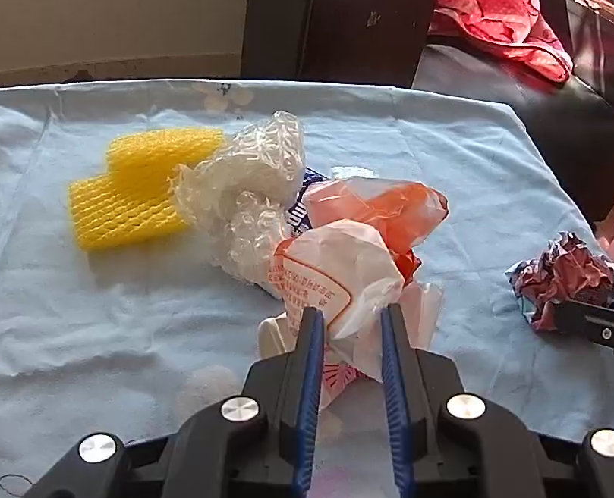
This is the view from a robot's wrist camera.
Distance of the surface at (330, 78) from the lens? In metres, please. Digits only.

0.636

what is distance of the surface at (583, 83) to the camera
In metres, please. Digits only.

0.912

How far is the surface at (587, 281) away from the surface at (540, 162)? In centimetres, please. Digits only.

18.9

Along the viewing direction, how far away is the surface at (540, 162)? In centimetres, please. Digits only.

37.9

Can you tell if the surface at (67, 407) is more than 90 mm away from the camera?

Yes.

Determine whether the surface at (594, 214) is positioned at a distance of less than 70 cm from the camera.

No.

